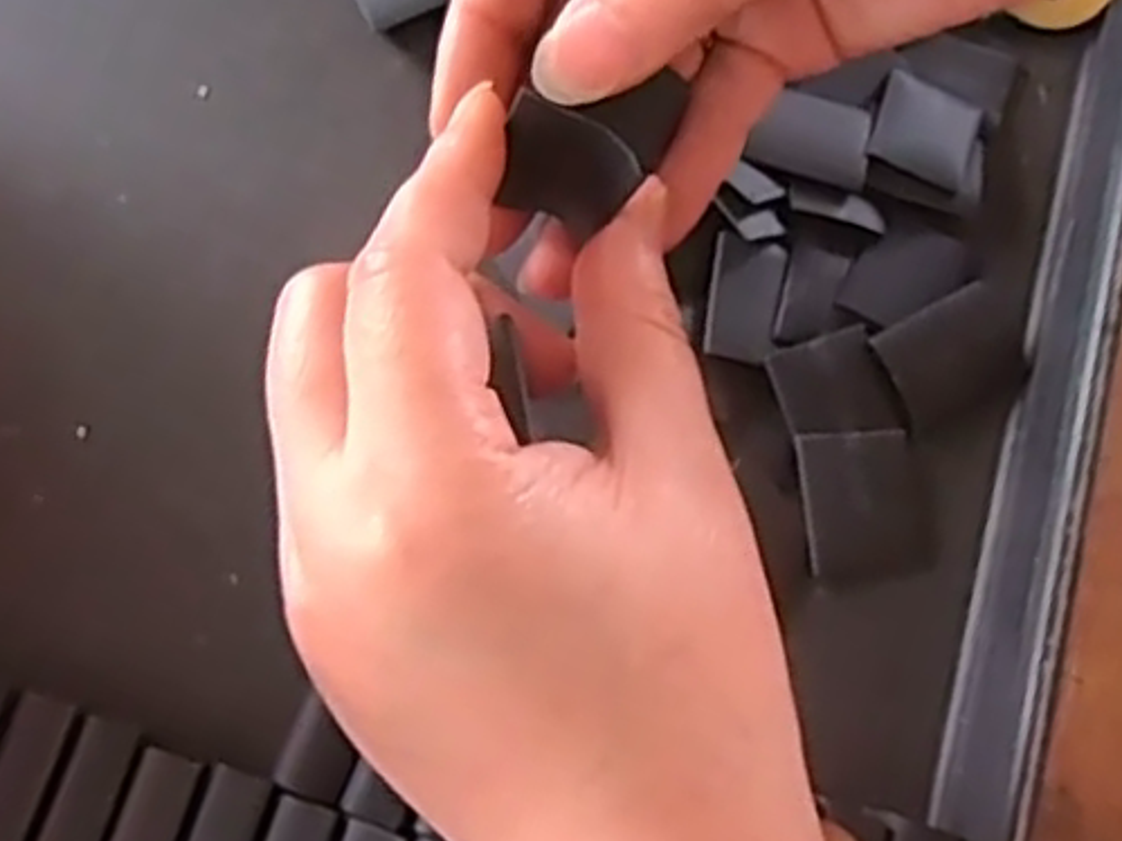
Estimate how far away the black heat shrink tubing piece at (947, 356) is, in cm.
31.6
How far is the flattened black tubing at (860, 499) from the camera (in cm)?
30.3
